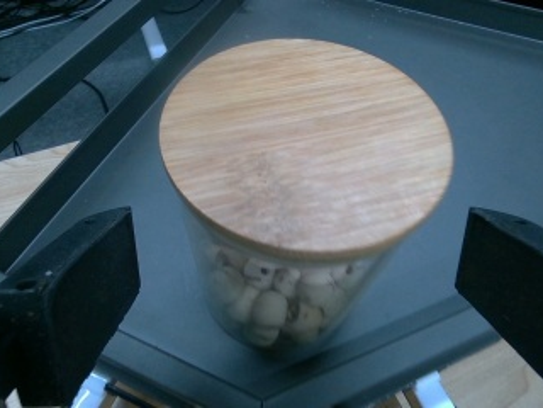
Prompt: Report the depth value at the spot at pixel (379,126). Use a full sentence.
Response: The distance between the camera and the spot at pixel (379,126) comes out to 9.0 cm.

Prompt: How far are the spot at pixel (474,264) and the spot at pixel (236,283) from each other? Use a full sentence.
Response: As the crow flies, the spot at pixel (474,264) to the spot at pixel (236,283) is 5.7 cm.

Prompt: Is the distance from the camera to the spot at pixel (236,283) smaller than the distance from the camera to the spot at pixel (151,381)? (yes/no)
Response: yes

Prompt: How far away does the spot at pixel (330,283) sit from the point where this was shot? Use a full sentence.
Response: The camera sees the spot at pixel (330,283) at a depth of 8.9 cm.

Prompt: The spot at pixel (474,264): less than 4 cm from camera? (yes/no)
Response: no

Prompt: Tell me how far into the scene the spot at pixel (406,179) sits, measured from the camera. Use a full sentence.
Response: The spot at pixel (406,179) appears at a camera distance of 8.1 cm.

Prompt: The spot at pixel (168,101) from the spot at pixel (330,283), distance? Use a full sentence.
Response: The distance of the spot at pixel (168,101) from the spot at pixel (330,283) is about 6.0 cm.

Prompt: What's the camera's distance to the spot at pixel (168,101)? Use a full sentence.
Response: The spot at pixel (168,101) is at a depth of 9.1 cm.

